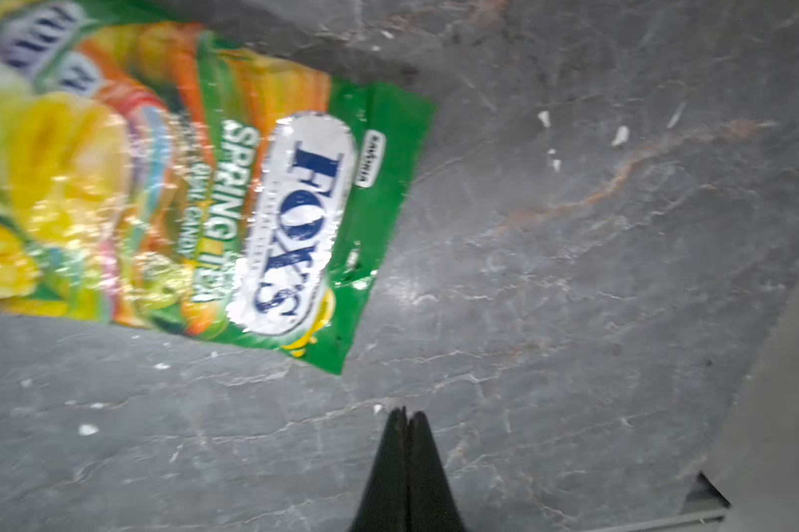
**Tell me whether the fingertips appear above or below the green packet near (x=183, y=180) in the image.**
below

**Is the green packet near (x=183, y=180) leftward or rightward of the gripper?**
left

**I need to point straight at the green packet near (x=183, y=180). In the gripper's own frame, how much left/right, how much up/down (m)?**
left by 0.082, up by 0.049

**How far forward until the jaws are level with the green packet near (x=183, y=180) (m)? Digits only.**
0.058

